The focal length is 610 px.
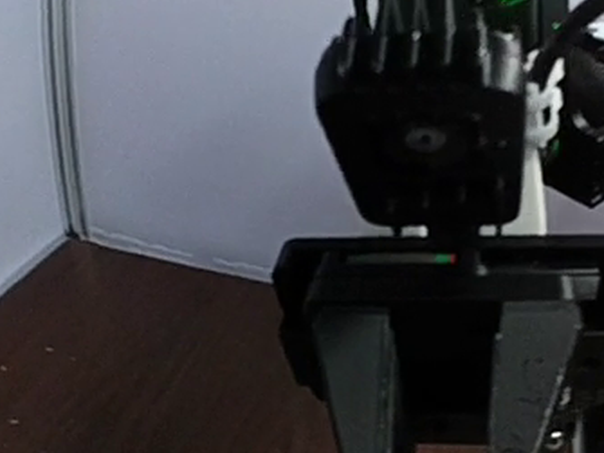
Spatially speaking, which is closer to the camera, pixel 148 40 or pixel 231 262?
pixel 148 40

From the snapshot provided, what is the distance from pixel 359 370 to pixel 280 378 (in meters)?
0.50

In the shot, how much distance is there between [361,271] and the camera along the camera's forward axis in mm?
160

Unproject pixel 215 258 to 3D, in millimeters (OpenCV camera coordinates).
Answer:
(-121, 45, 844)

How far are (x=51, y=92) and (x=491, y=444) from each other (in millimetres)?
837

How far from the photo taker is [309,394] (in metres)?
0.60

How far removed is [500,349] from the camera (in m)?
0.13

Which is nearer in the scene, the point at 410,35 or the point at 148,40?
the point at 410,35

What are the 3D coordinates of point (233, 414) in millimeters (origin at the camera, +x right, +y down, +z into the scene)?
(-71, 182, 579)

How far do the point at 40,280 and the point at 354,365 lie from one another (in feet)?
2.39

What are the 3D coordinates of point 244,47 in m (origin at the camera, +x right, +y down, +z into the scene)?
(-0.074, -0.214, 0.717)

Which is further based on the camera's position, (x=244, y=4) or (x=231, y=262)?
(x=231, y=262)

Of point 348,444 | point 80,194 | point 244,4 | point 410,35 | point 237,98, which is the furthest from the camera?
point 80,194

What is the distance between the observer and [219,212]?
82.6 centimetres

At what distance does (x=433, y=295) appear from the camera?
0.15m

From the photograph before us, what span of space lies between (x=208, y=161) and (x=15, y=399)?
0.39 m

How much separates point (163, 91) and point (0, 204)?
0.878ft

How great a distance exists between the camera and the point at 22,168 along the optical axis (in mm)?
792

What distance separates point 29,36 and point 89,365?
1.445 feet

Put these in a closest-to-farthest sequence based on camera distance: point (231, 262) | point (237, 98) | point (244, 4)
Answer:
point (244, 4), point (237, 98), point (231, 262)

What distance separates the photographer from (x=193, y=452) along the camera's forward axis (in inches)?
20.99

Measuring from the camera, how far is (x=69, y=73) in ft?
2.67

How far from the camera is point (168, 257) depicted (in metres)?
0.84
